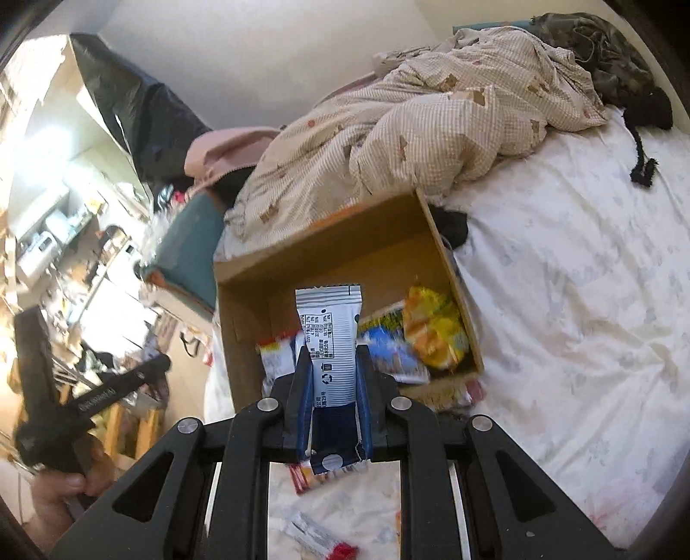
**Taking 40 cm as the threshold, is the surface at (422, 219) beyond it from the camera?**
No

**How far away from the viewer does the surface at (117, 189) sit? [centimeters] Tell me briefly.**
From the lens, the surface at (117, 189) is about 217.8 cm away.

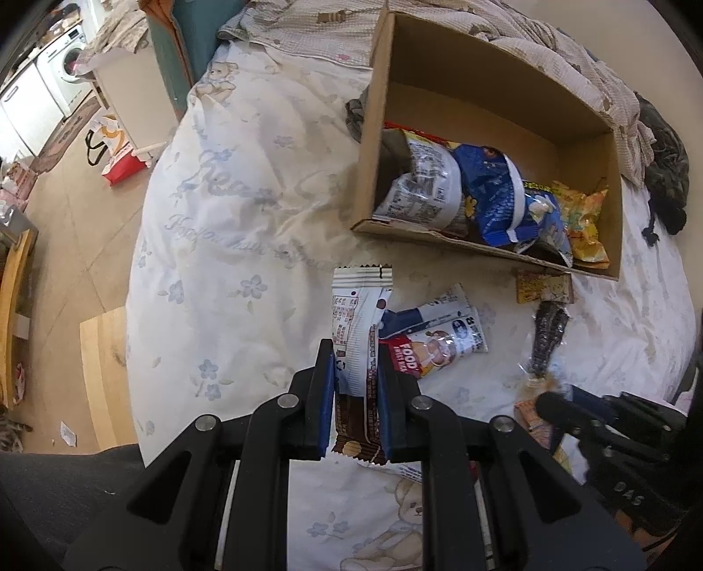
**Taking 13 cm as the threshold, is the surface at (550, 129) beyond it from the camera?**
Yes

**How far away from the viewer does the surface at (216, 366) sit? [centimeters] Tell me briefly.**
From the lens, the surface at (216, 366) is about 18.3 cm away.

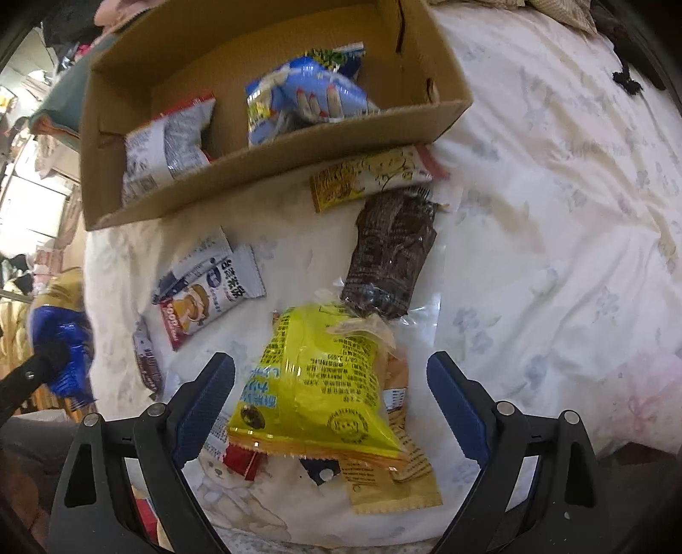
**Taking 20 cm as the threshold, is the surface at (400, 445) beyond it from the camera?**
No

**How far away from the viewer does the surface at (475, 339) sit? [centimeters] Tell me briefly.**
From the lens, the surface at (475, 339) is about 13.8 cm away.

